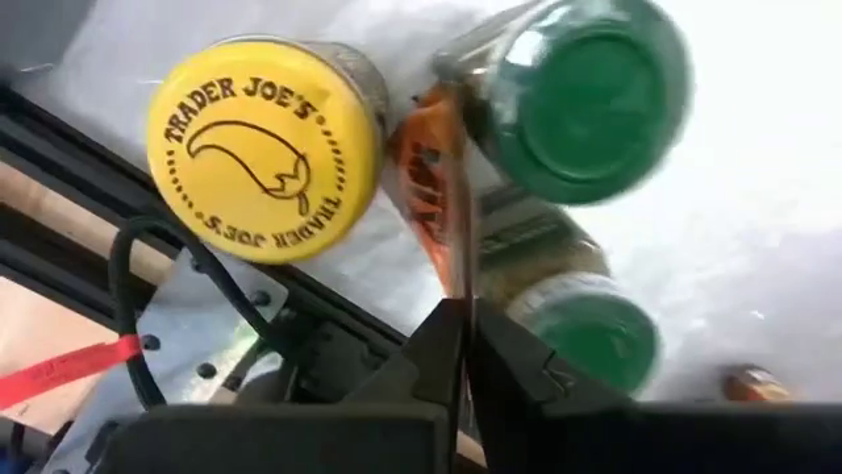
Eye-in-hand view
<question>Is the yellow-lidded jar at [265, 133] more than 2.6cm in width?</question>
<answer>Yes.</answer>
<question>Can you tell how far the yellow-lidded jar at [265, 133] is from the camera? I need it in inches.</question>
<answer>I'd say 3.4in.</answer>
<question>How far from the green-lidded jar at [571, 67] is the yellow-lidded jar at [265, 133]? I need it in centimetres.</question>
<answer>Looks like 6.5cm.</answer>
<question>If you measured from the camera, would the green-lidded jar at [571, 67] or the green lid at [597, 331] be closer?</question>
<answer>It looks like the green-lidded jar is nearer.</answer>
